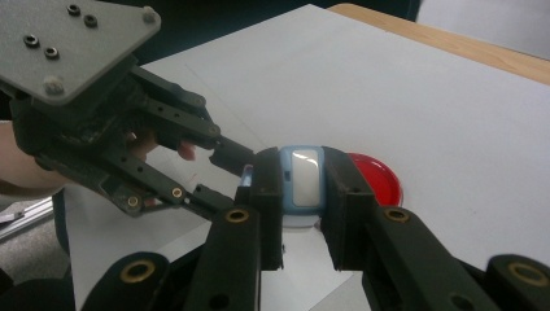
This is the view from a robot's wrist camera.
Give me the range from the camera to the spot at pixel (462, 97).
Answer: The depth is 31.6 centimetres.
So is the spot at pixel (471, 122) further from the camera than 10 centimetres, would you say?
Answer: Yep.
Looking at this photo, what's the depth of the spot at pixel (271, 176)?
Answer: The depth is 8.4 centimetres.
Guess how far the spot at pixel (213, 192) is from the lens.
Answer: The depth is 15.7 centimetres.
